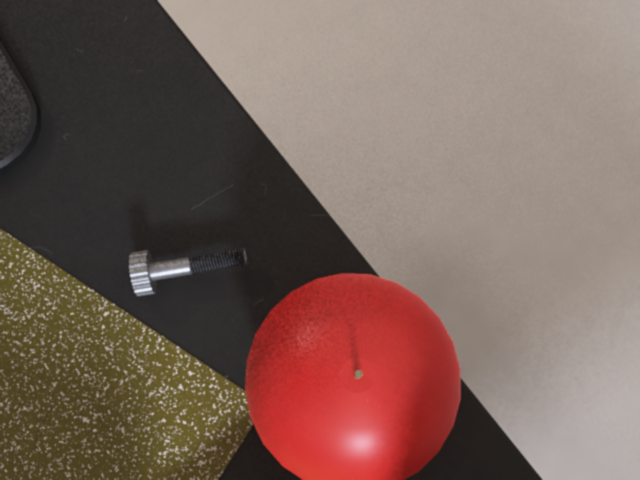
### What's the depth to the bolt at <176, 267>? (in meters) Reply in plain English.
The camera is 0.328m from the bolt at <176, 267>.

### how far apart point <321, 293> and the bolt at <176, 267>
(in meters) Reply in plain English.
roughly 0.082m

### What distance is point <321, 293> from the camera at? (in meters) Reply in plain English.
The depth is 0.276m.

### the depth at point <438, 434>? (in meters) Reply in plain English.
Roughly 0.270m from the viewpoint.

